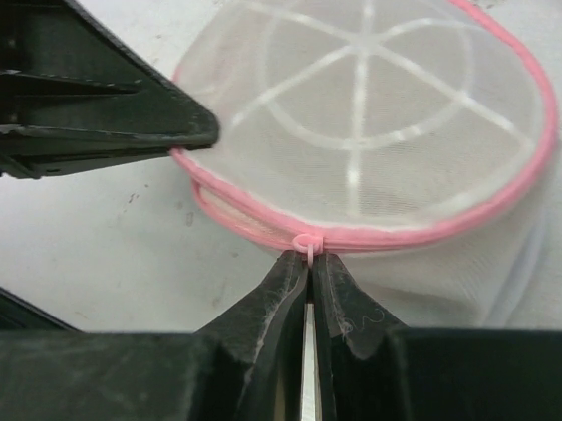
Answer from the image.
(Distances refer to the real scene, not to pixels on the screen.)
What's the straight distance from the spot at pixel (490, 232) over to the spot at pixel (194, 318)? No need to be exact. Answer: 218 millimeters
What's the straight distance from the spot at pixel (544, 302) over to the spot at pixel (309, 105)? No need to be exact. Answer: 183 millimeters
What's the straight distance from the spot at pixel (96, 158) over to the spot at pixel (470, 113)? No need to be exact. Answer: 154 millimeters
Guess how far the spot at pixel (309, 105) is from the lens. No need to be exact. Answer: 171 millimeters
